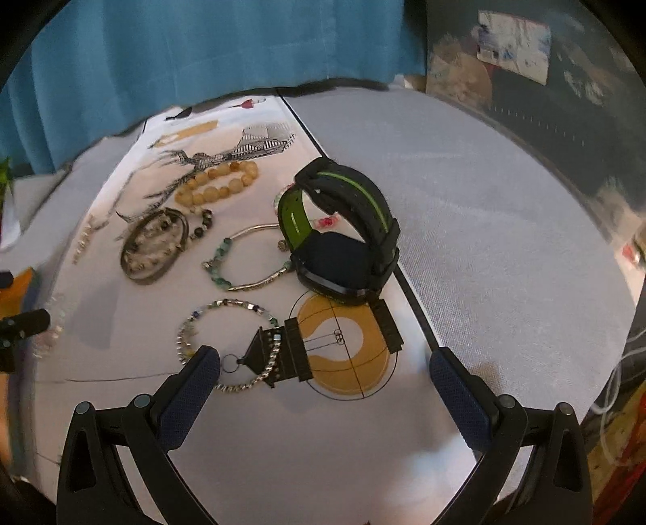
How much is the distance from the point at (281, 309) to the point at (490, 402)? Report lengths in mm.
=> approx. 108 mm
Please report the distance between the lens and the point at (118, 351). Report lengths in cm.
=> approx. 11.1 cm
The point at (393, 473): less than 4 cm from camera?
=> no
